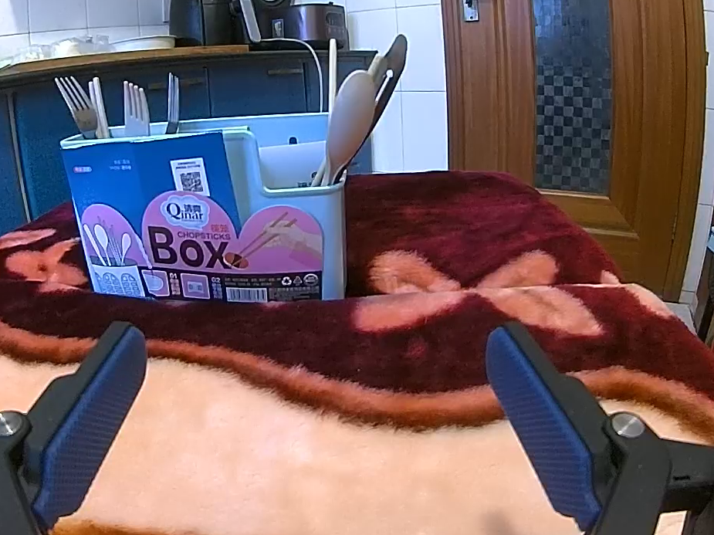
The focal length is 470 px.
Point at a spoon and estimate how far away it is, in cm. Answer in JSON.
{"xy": [349, 126], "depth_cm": 25.7}
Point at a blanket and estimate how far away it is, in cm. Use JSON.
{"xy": [314, 485], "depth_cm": 14.7}
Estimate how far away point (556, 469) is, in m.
0.069
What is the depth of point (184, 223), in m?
0.278
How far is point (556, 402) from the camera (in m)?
0.076
